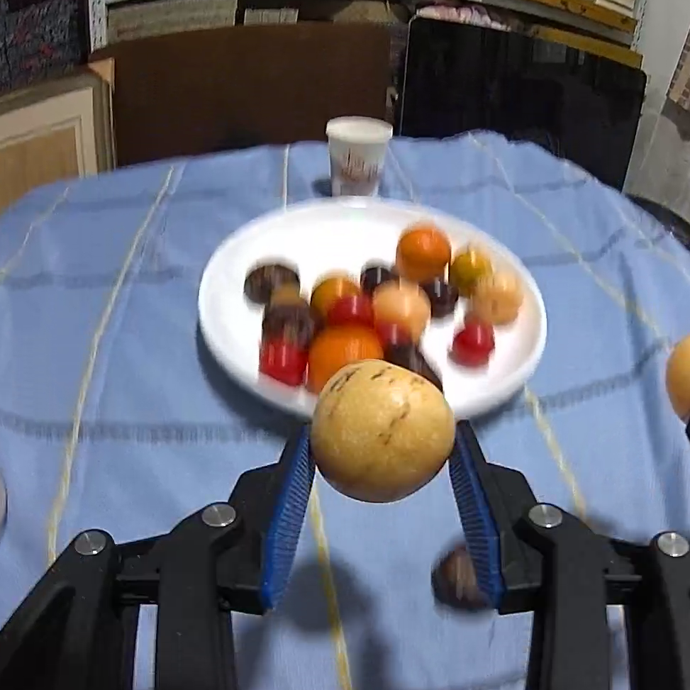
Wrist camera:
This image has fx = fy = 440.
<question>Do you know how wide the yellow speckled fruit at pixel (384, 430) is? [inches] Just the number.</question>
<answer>1.4</answer>
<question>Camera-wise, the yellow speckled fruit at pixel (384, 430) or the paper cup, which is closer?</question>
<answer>yellow speckled fruit</answer>
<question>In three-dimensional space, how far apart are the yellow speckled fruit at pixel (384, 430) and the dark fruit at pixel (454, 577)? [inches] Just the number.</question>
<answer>5.3</answer>
